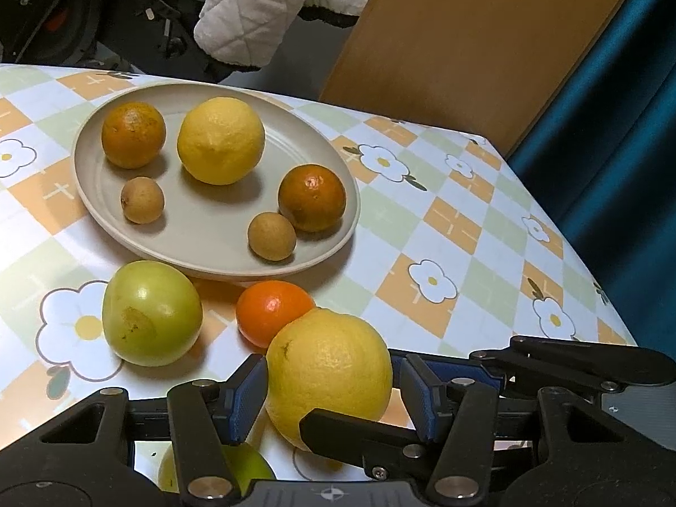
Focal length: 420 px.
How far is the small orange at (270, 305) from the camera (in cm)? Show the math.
Real span ≈ 3.6 cm
Edge pixels: (240, 332), (295, 285)
Apparent span = √((295 - 240)² + (332 - 285)²) = 72 px
Depth = focal length × real span / apparent span = 420 × 3.6 / 72 = 21.0 cm
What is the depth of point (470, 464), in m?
0.065
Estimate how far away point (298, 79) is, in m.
1.189
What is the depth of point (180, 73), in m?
0.909
